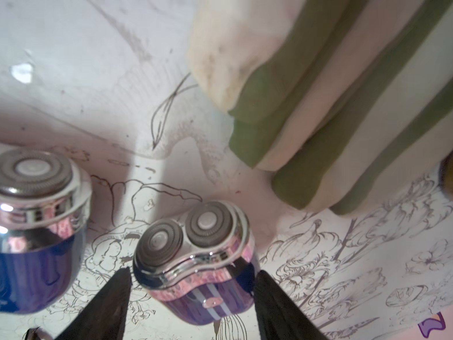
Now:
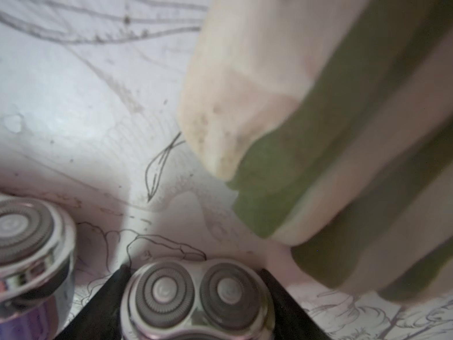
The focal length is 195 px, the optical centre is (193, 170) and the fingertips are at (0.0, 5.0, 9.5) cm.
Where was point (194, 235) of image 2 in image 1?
[193, 180]
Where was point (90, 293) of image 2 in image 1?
[94, 252]
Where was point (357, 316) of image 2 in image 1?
[318, 242]
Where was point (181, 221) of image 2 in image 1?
[181, 168]
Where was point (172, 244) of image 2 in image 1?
[173, 191]
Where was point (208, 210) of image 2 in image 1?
[205, 154]
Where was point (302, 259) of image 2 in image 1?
[280, 185]
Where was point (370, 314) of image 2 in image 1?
[327, 238]
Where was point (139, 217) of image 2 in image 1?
[144, 166]
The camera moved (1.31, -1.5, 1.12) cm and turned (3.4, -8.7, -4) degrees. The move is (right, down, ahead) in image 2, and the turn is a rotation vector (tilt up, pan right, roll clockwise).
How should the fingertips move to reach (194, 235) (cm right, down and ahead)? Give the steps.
Match in image 1: (193, 180)
Lens distortion: small, but non-square pixels can throw off triangulation
Estimated depth ≈ 8.2 cm
Right of the camera ≈ 0.1 cm
Down from the camera ≈ 2.6 cm
Offset = (right, down, depth) - fingertips = (0.1, 2.6, 8.2) - (0.0, 5.0, 9.5) = (0.1, -2.4, -1.3) cm
Between the fingers? no
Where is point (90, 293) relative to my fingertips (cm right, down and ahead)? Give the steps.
Match in image 1: (94, 252)
Lens distortion: small
With the camera's turn undone = (94, 252) rotated by (-3.4, 8.7, 4) degrees = (121, 254)
Parallax in y = 254 - 293 = -39 px
Pixels from centre = 254 - 170 = 84 px
Depth = (focal length * move down - pixels from centre * move ahead) / parallax = (195 * (-1.5) - 84 * 1.12) / (-39) = (-292.5 - 94.08) / (-39) = -386.58 / (-39) = 9.9 cm
Right of the camera ≈ -5.2 cm
Down from the camera ≈ 5.9 cm
Offset = (right, down, depth) - fingertips = (-5.2, 5.9, 9.9) - (0.0, 5.0, 9.5) = (-5.2, 0.9, 0.4) cm
Between the fingers? no
